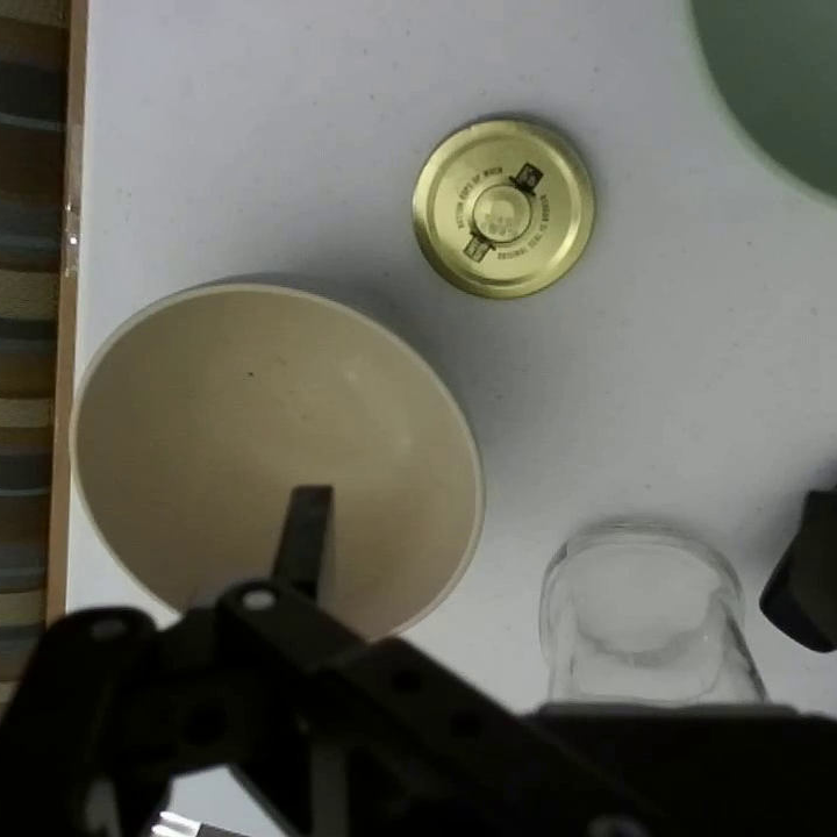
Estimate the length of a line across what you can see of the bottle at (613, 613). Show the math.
Physical size ≈ 8.5 cm
Opposite edges: (538, 616), (738, 610)
Size in pixels = √((738 - 538)² + (616 - 610)²) = 200 px
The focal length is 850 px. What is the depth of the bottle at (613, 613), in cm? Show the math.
Distance from the camera = focal length · physical size / size in pixels = 850 · 8.5 / 200 = 36.1 cm
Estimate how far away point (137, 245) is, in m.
0.350
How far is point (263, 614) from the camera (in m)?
0.111
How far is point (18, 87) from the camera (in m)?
0.392
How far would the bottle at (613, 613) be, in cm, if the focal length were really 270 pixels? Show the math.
Distance from the camera = focal length · physical size / size in pixels = 270 · 8.5 / 200 = 11.5 cm
